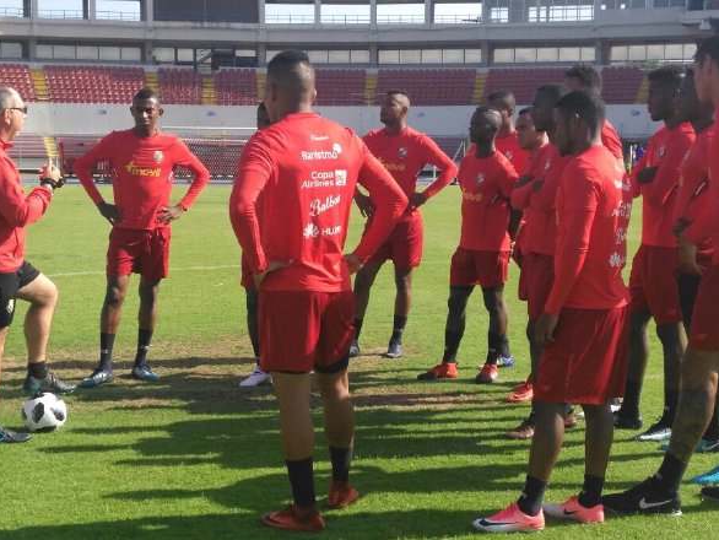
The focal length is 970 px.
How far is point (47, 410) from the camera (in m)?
6.855
